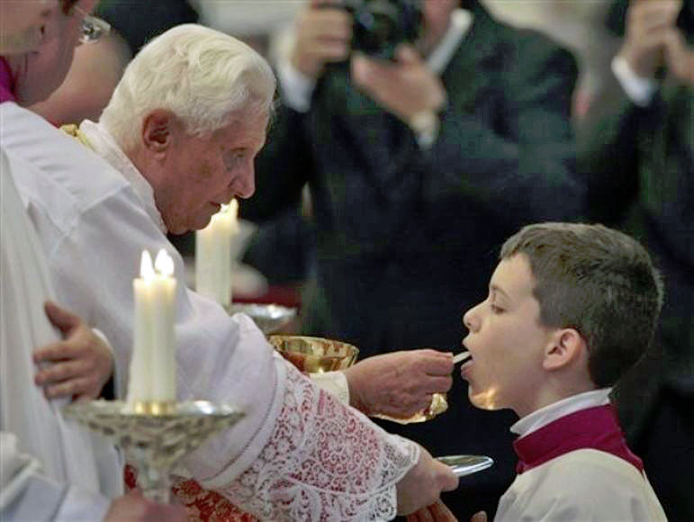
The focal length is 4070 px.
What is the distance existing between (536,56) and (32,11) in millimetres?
6208

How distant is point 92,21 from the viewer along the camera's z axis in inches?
249

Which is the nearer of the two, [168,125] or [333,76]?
[168,125]

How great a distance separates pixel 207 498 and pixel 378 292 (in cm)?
483

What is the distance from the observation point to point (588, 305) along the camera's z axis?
284 inches

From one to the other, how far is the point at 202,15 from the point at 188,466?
679 centimetres

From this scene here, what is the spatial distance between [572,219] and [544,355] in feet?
14.8

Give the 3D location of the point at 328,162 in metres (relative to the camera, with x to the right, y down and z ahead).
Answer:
(-0.06, -0.29, 11.88)

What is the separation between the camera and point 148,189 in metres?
6.83

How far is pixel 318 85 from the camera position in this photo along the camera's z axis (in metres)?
11.9

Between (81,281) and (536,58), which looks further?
(536,58)

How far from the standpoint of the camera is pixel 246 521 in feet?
23.2

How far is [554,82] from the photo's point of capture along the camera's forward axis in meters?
11.9

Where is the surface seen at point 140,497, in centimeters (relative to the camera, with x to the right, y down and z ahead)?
(-28, 32, 557)

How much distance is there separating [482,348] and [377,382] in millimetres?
206

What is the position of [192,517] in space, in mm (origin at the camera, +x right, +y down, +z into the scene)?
(-266, 440, 6983)

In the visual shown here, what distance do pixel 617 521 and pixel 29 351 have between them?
1507 millimetres

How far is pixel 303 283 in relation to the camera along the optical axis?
525 inches

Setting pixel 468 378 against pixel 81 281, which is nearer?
pixel 81 281

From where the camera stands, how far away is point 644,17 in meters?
12.5

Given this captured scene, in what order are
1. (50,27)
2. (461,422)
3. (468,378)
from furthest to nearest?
(461,422), (468,378), (50,27)

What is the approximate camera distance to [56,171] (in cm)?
612

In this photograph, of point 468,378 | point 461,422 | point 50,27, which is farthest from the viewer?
point 461,422
